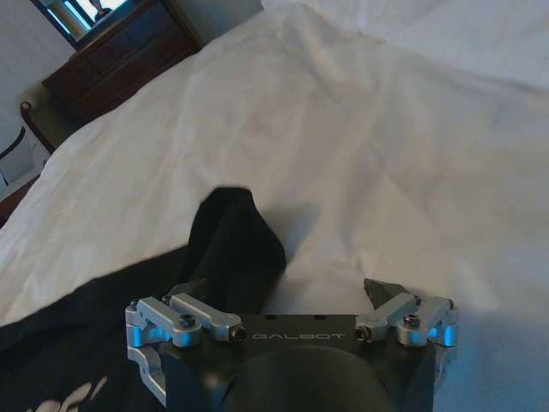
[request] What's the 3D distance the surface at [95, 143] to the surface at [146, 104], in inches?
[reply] Roughly 7.4in in a straight line.
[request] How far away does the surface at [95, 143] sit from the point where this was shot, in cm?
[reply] Roughly 97.2cm from the viewpoint.
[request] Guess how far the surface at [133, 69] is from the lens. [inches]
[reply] 101.2in or so.
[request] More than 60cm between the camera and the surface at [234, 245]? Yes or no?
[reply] no
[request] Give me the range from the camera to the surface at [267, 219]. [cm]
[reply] 32.4cm.
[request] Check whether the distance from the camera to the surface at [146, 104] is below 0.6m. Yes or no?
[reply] no
